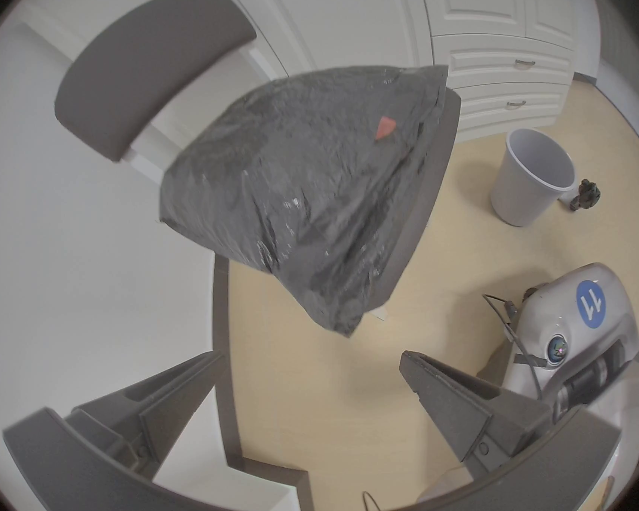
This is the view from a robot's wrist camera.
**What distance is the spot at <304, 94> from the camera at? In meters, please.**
0.259 m

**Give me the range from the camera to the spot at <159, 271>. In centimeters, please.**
54.1 cm

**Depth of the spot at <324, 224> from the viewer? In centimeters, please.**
15.9 cm

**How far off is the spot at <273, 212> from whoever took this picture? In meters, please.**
0.176 m

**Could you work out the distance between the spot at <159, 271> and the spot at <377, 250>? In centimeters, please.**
71.5 cm

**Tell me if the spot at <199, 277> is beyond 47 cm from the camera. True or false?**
True

